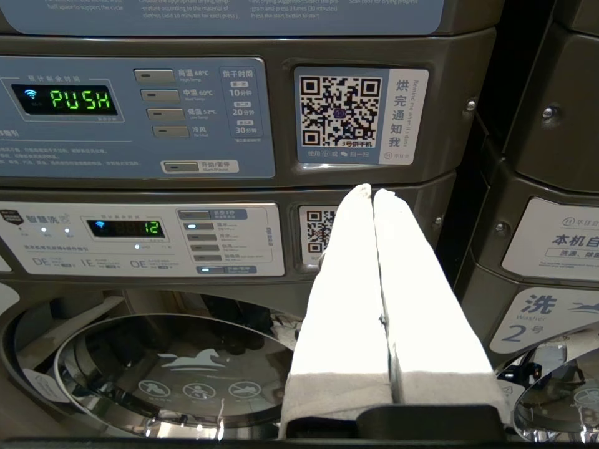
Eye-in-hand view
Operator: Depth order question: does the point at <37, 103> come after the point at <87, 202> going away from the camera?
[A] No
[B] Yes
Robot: [A]
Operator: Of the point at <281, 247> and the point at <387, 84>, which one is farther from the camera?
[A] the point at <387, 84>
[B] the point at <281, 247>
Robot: [B]
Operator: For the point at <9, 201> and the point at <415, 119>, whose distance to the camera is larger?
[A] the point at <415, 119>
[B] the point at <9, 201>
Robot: [B]
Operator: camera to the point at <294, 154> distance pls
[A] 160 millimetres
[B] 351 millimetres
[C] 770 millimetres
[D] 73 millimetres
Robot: [B]
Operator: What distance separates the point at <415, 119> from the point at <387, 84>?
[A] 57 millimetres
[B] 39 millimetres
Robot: [B]
